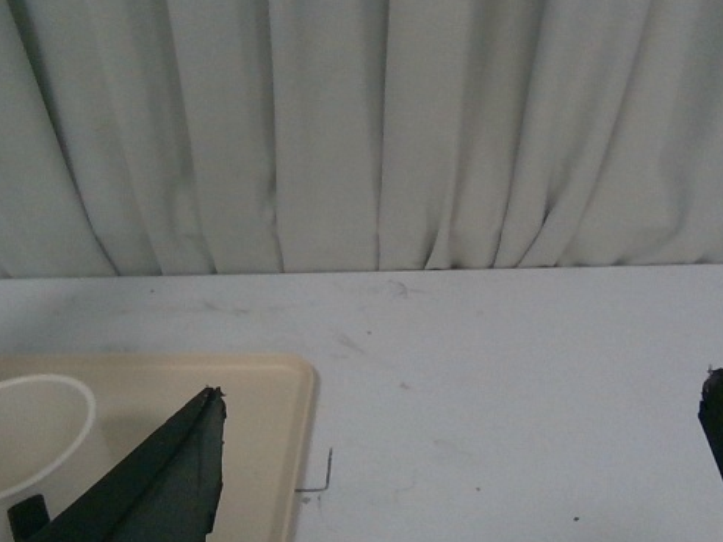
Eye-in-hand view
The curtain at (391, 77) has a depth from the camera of 0.478m.
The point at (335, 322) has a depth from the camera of 0.559m.
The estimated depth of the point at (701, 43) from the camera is 0.478m.
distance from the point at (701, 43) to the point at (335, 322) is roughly 0.406m
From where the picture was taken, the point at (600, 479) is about 0.397m away.
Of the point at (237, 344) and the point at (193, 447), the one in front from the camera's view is the point at (193, 447).
